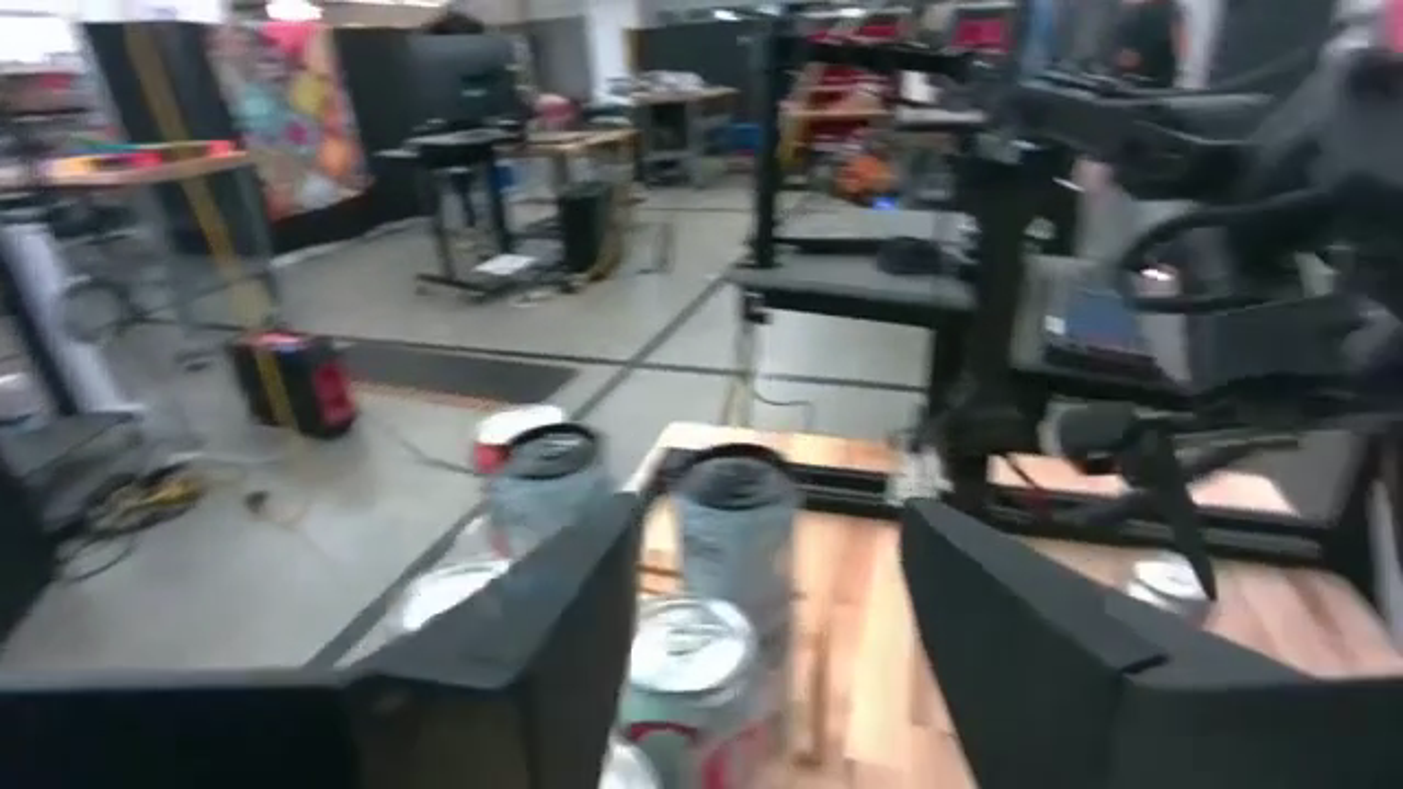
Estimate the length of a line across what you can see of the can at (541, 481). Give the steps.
Physical span ≈ 6.3 cm
Endpoints: (490, 515), (602, 442)
Span in the image = √((602 − 490)² + (515 − 442)²) = 134 px
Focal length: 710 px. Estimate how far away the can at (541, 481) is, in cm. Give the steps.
Distance = focal length × physical span / span in the image = 710 × 6.3 / 134 = 33.4 cm
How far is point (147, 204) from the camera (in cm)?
330.8
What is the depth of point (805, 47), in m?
1.105
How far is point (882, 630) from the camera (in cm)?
66.1
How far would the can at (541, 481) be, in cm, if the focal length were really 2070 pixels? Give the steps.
Distance = focal length × physical span / span in the image = 2070 × 6.3 / 134 = 97.3 cm
